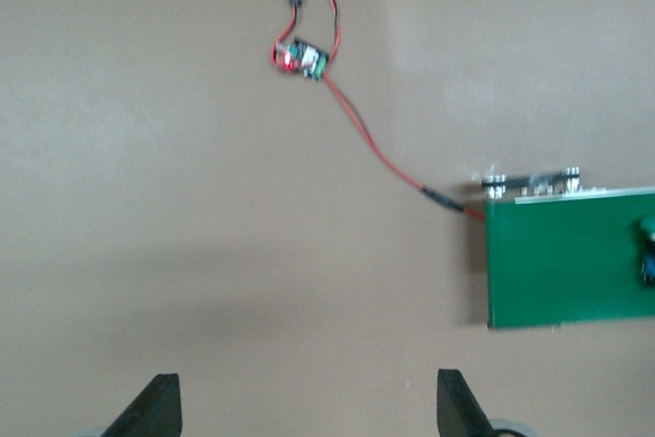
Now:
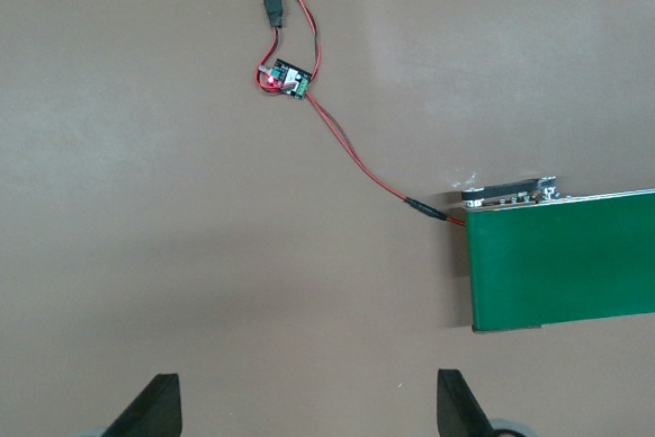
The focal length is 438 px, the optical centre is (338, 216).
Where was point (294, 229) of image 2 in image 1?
[304, 215]
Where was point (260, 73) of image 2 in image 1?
[277, 52]
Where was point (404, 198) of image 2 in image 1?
[420, 188]
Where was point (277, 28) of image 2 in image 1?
[296, 6]
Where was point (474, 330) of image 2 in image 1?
[489, 328]
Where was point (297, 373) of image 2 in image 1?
[301, 367]
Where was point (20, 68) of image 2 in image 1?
[28, 36]
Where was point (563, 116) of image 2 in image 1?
[587, 109]
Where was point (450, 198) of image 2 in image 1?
[469, 189]
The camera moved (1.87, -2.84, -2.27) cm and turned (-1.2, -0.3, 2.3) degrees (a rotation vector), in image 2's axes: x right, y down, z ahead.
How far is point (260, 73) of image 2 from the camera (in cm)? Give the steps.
In image 1: (277, 52)
Lens distortion: small
Without the rotation = (277, 52) rotated by (1.2, 0.3, -2.3) degrees = (272, 44)
Parallax in y = 44 - 73 = -29 px
Pixels from centre = 44 - 216 = -172 px
Depth = (focal length · move down - pixels from centre · move ahead) / parallax = (438 · (-2.84) - (-172) · (-2.27)) / (-29) = (-1243.92 - 390.44) / (-29) = -1634.36 / (-29) = 56.4 cm
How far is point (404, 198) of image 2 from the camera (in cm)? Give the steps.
In image 1: (420, 188)
Lens distortion: small
Without the rotation = (420, 188) rotated by (1.2, 0.3, -2.3) degrees = (421, 175)
Parallax in y = 175 - 198 = -23 px
Pixels from centre = 175 - 216 = -41 px
Depth = (focal length · move down - pixels from centre · move ahead) / parallax = (438 · (-2.84) - (-41) · (-2.27)) / (-23) = (-1243.92 - 93.07) / (-23) = -1336.99 / (-23) = 58.1 cm
